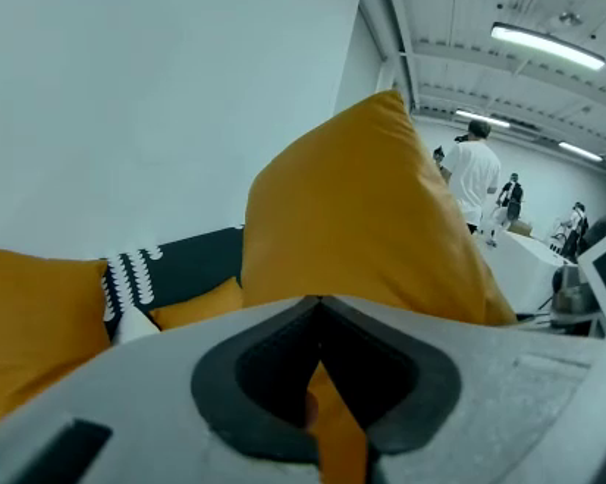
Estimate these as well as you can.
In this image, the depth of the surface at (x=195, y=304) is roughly 76 centimetres.
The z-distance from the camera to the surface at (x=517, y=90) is 211 centimetres.
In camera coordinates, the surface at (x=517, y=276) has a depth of 207 centimetres.
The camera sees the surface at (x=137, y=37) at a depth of 35 centimetres.
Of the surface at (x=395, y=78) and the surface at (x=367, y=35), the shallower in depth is the surface at (x=367, y=35).
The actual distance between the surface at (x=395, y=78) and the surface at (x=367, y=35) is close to 132 centimetres.
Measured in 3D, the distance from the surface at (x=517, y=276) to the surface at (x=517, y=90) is 302 centimetres.
